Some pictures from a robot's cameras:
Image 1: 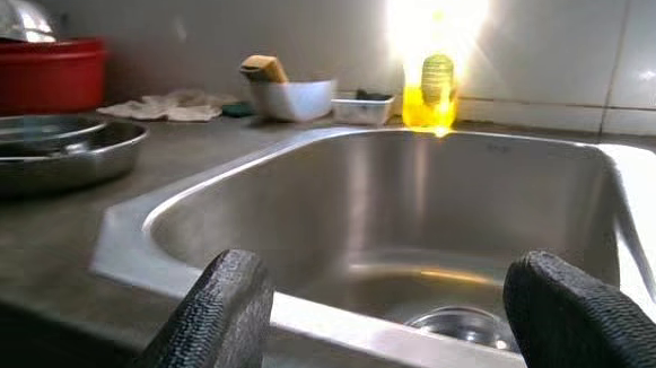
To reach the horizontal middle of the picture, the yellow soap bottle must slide left.
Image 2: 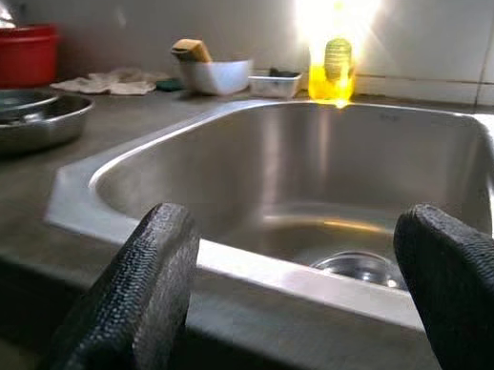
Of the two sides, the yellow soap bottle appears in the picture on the right.
